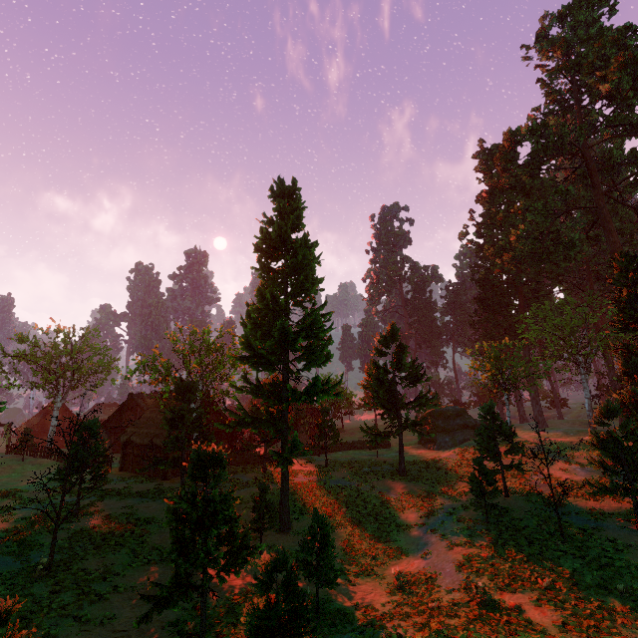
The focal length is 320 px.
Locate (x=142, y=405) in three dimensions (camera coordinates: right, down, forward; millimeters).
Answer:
(-25100, 12232, 45250)

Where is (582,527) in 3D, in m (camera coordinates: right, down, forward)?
(13.60, 10.77, 16.45)

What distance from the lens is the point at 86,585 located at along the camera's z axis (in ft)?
43.5

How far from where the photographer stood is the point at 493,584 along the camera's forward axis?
12898mm

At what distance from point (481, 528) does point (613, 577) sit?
20.3 ft

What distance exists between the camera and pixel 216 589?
46.2ft

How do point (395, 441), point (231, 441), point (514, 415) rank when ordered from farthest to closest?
point (514, 415) → point (395, 441) → point (231, 441)

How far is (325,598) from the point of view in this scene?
13742 mm

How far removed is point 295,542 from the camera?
19.2 m

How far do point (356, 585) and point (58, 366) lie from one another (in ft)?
145

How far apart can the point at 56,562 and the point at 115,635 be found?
6771 mm

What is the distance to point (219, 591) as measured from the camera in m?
13.9

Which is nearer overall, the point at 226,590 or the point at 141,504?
the point at 226,590

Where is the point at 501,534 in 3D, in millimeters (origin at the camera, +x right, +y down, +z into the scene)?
(9686, 11428, 16891)

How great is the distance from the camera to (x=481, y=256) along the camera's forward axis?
5716cm

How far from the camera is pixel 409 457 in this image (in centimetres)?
3634

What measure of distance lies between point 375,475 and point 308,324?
1770cm

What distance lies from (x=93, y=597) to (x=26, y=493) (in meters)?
20.3

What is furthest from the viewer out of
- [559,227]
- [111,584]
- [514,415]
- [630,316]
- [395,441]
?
[514,415]

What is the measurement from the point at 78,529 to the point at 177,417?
26.2 ft

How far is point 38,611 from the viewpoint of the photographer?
11.3 meters

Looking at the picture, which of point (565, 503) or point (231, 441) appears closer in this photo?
point (565, 503)

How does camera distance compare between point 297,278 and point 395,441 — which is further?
point 395,441
